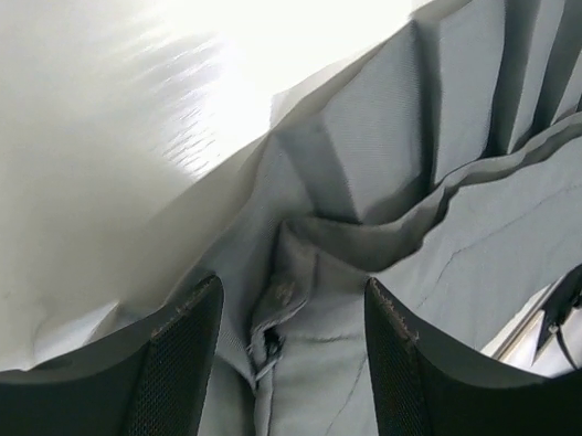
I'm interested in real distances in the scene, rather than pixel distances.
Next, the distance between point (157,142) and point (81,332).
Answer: 65 mm
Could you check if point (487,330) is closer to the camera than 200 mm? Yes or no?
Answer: No
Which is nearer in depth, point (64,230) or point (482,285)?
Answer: Point (64,230)
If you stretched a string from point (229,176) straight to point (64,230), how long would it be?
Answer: 54 mm
